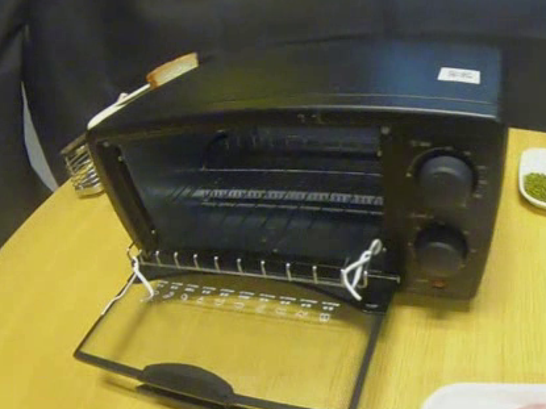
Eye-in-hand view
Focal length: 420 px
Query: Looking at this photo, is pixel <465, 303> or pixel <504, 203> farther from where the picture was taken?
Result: Pixel <504, 203>.
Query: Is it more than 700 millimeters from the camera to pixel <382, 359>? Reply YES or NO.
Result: NO.
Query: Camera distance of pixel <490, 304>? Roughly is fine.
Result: 313 millimeters.
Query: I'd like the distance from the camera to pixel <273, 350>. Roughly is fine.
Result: 332 millimeters.
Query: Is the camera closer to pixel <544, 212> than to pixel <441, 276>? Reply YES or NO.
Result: NO.
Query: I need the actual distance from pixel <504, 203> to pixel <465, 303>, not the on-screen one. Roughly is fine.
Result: 185 millimeters.
